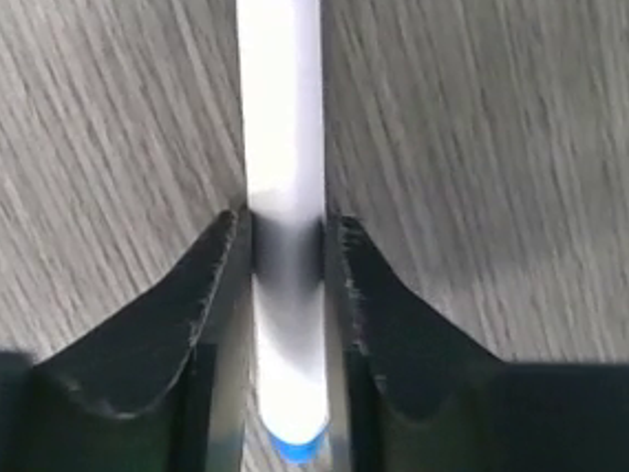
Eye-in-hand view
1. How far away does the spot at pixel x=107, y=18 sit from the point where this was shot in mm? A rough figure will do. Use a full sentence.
The spot at pixel x=107, y=18 has a depth from the camera of 132 mm.
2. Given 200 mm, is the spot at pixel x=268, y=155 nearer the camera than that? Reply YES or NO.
YES
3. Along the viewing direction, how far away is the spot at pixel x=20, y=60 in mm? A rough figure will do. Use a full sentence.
Seen from the camera, the spot at pixel x=20, y=60 lies at a depth of 133 mm.
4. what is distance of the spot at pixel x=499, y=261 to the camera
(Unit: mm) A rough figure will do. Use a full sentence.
The spot at pixel x=499, y=261 sits 163 mm from the camera.
